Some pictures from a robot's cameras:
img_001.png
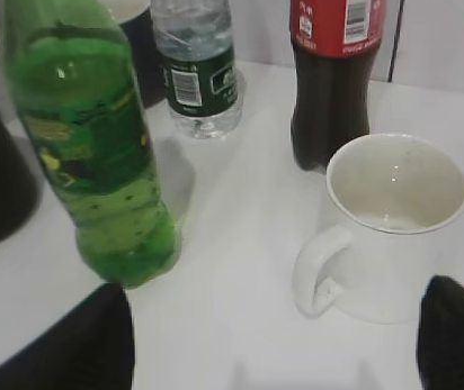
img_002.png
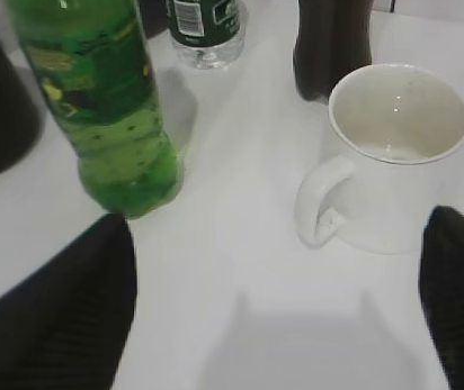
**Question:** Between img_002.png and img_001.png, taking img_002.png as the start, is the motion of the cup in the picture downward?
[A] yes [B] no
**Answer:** A

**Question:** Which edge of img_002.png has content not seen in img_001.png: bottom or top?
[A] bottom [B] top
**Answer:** A

